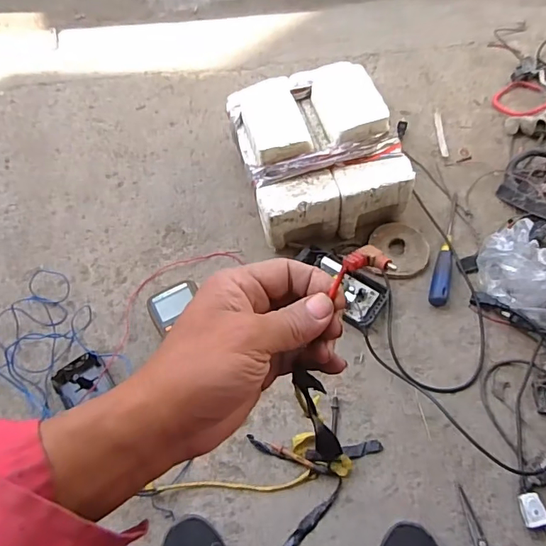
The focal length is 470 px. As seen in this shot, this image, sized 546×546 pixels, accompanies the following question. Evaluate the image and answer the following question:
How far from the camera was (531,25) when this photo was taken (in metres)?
1.05

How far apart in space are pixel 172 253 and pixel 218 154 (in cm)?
24.3

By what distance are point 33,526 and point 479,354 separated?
69.9cm

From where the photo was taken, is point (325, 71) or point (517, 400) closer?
point (517, 400)

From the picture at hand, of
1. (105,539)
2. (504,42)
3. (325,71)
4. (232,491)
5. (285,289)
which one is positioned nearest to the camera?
(105,539)

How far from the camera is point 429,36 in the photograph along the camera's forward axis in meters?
1.08

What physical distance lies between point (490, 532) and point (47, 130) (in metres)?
1.08

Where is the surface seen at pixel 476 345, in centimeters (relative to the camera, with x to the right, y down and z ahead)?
(32.5, 11.6, 75.8)

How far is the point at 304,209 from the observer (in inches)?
29.91

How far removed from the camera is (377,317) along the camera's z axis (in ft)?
2.58

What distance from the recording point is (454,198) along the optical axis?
0.89 m

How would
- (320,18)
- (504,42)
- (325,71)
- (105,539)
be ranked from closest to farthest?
(105,539) → (325,71) → (504,42) → (320,18)

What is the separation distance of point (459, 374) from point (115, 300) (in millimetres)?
581

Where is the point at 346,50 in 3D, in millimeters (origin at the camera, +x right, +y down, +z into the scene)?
(167, -507, 1080)

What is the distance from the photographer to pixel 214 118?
1011mm

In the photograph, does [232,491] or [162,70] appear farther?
[162,70]

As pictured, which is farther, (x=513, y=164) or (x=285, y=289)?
(x=513, y=164)

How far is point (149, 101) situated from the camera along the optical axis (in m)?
1.04

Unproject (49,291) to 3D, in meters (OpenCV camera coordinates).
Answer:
(-0.388, 0.033, 0.824)

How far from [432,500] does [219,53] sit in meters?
1.02

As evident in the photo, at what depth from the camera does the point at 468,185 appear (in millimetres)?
894

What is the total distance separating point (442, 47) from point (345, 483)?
935 mm

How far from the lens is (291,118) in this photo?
30.80 inches
